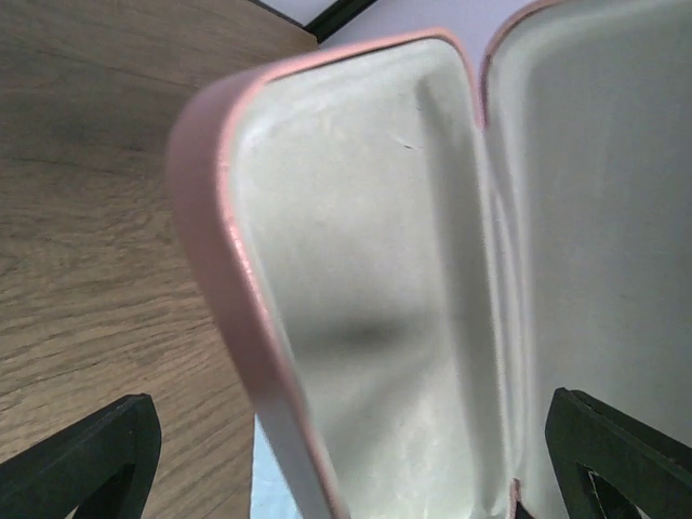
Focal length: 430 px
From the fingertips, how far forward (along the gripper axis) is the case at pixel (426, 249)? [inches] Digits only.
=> 0.9
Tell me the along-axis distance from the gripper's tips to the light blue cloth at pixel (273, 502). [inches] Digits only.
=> 6.0
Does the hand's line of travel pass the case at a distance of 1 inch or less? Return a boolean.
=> false
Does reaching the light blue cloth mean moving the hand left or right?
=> left
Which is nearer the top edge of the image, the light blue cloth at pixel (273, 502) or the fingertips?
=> the fingertips
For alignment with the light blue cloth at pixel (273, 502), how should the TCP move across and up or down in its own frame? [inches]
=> left: 2.5 and down: 9.6
